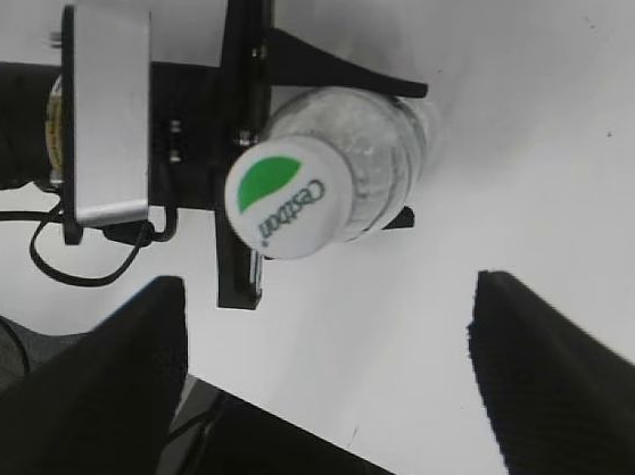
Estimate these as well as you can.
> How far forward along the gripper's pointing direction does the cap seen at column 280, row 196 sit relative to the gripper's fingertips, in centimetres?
2.4 centimetres
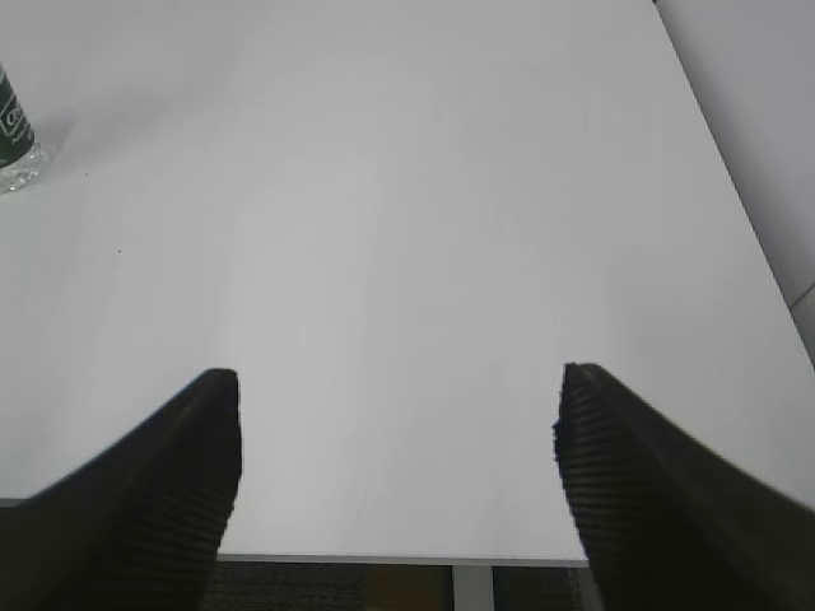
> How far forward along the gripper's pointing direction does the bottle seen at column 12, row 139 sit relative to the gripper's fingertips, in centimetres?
32.7 centimetres
